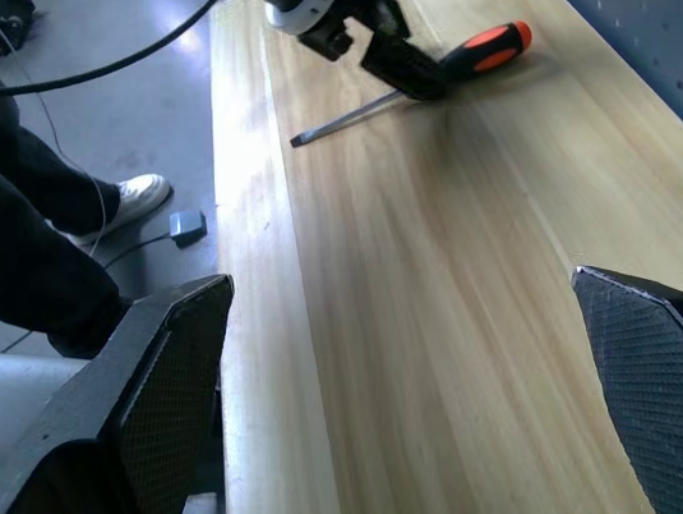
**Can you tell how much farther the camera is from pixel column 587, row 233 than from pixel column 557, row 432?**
45 mm more distance.

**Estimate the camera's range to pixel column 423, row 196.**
Close to 300 mm.

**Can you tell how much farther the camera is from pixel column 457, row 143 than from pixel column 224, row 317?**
217 mm behind.

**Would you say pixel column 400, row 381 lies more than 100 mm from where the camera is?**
yes

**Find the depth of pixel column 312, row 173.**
The depth is 339 mm.

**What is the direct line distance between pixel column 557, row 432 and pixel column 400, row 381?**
approx 72 mm

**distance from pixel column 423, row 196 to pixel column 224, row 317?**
approx 219 mm

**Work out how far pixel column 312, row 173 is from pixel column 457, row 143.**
Close to 97 mm.

